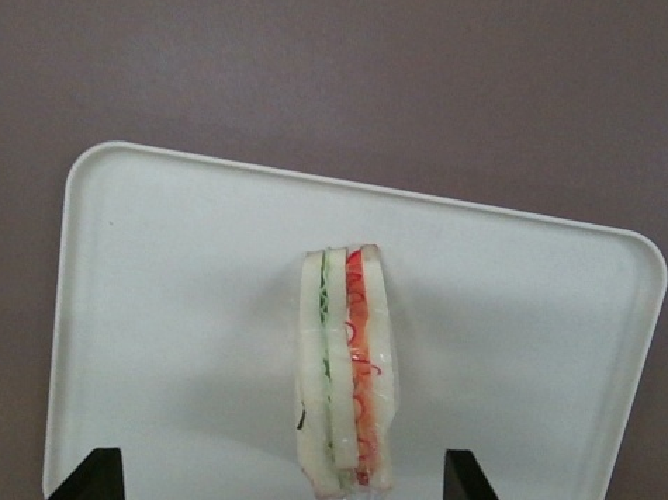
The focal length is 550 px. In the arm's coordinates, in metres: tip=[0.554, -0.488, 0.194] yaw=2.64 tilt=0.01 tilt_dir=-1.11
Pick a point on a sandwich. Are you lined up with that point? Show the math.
Sandwich: pixel (348, 381)
Going straight down, the gripper lands at: (307, 333)
Gap right in the image ≈ 0.022 m
Gap up in the image ≈ -0.024 m
Image right, in the arm's axes = (cos(yaw), sin(yaw)) = (cos(2.64), sin(2.64)) = (-0.877, 0.481)
Image up, in the arm's axes = (-sin(yaw), cos(yaw)) = (-0.481, -0.877)
Move = gap right * image right + gap up * image up = 0.022 * (-0.877, 0.481) + (-0.024) * (-0.481, -0.877) = (-0.008, 0.032) m
Target = tip + move = (0.554, -0.488) + (-0.008, 0.032) = (0.546, -0.456) m
Length of the move = sqrt((-0.008)^2 + 0.032^2) = 0.033 m
Lined up (within 0.02 m)? 0.033 >= 0.02, so no
